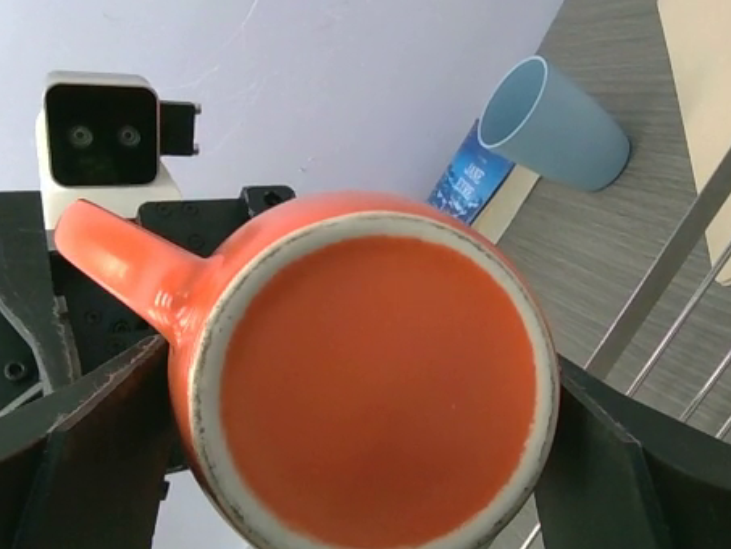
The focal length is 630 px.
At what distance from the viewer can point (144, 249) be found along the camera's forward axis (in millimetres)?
132

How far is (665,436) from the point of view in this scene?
87mm

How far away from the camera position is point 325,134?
0.705 meters

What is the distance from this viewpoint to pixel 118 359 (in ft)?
0.404

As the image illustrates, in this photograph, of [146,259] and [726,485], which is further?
[146,259]

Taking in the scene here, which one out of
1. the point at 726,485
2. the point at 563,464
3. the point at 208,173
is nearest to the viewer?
the point at 726,485

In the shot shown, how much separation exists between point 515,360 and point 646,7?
574mm

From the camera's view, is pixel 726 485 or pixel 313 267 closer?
pixel 726 485

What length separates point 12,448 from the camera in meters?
0.078

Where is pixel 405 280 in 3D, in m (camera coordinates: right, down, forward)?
(0.006, 0.001, 0.095)

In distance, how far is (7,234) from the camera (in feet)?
0.668

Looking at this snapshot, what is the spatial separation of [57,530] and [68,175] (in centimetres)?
20.1

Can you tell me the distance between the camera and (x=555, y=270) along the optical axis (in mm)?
526

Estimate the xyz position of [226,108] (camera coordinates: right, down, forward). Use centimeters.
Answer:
(-14.8, -17.6, 67.2)

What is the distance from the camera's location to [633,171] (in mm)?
491

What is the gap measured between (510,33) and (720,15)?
28.3cm

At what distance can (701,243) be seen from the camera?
40.6cm

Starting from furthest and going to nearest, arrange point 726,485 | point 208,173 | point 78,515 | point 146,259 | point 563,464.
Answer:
point 208,173 → point 146,259 → point 563,464 → point 78,515 → point 726,485

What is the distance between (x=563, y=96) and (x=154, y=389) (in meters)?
0.417

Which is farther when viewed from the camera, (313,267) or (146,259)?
(146,259)

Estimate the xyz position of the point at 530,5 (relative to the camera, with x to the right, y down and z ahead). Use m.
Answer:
(0.187, -0.305, 0.718)

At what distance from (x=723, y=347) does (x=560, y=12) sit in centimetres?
47.6

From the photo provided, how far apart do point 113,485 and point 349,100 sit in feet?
2.114
